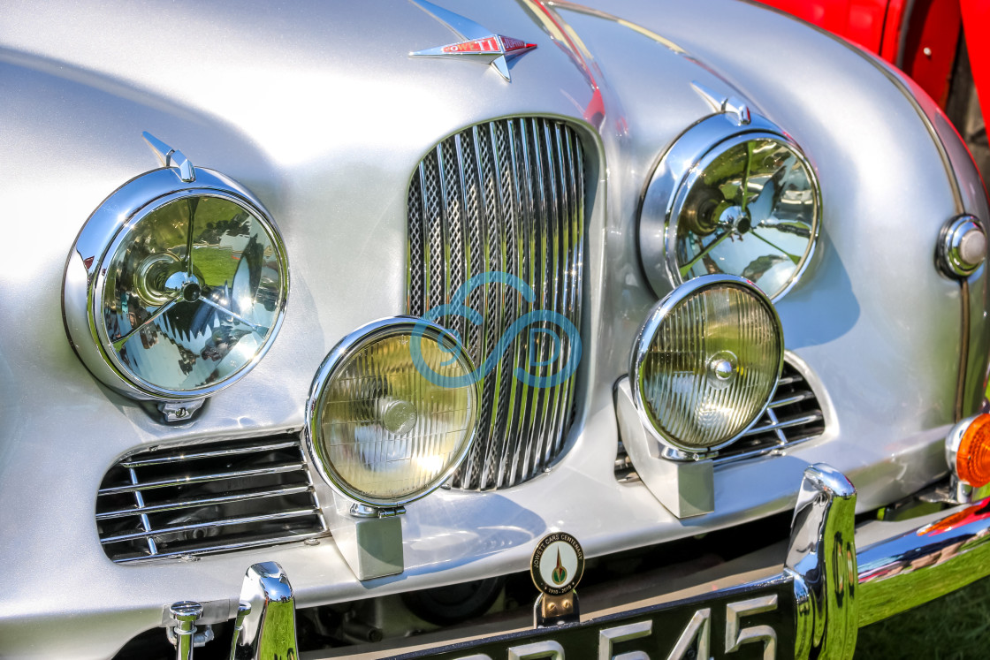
Measure the width of the fog lamp located at <393, 412> from the image. [metres]
Answer: 0.2 m.
Please work out how wide the mesh grille insert located at <520, 239> is. [metres]
Answer: 0.2 m.
Tell me how wide the headlight lens located at <175, 288> is. [metres]
Answer: 0.2 m.
What is the longest dimension of the mesh grille insert located at <520, 239>, in metres?
Answer: 0.4 m.
The headlight lens located at <175, 288> — depth, in metres?
Answer: 1.5 m.
